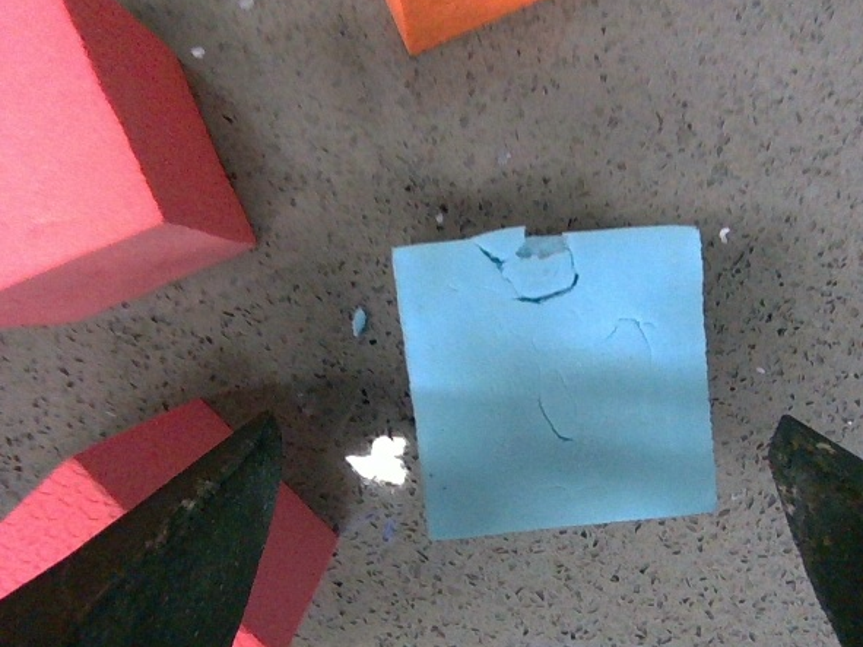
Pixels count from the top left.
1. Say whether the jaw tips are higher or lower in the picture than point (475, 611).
higher
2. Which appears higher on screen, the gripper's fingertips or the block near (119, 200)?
the block near (119, 200)
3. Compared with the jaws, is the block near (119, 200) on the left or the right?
left
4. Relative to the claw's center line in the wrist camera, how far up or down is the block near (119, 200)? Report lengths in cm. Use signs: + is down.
-3.5
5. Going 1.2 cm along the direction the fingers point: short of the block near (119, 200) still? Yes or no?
yes
